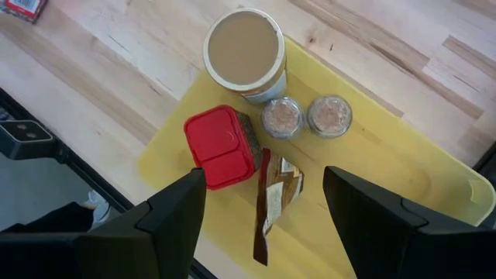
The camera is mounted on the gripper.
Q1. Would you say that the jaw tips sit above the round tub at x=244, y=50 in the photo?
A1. No.

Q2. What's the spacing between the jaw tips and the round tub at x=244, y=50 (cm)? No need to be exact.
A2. My estimate: 11 centimetres.

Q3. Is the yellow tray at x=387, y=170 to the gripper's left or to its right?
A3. I'd say right.

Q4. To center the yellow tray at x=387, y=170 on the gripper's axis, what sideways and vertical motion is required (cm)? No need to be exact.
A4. The gripper should go 14 centimetres right and 7 centimetres down.

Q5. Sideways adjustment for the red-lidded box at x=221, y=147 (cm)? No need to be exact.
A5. Around 3 centimetres left.

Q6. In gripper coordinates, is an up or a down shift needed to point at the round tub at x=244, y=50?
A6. To aim directly at the round tub at x=244, y=50, the end effector must shift, in its own frame, up.

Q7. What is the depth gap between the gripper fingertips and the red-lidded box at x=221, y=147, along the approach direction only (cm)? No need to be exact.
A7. That'd be 10 centimetres.

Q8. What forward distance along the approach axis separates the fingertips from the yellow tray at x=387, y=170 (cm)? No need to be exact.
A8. I'd say 14 centimetres.

